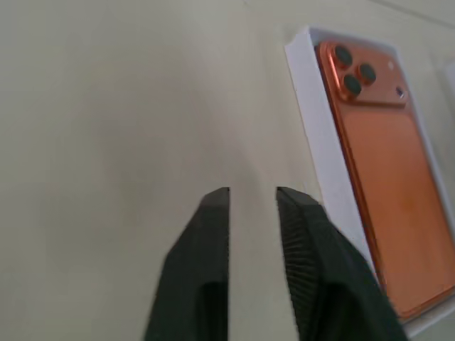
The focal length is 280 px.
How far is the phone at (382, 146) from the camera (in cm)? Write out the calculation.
Real span ≈ 16.0 cm
Edges: (353, 43), (429, 307)
Span in pixels = √((429 − 353)² + (307 − 43)²) = 275 px
Depth = focal length × real span ÷ span in pixels = 280 × 16.0 ÷ 275 = 16.3 cm
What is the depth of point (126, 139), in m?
0.120
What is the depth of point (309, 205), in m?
0.076
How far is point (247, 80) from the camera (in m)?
0.161
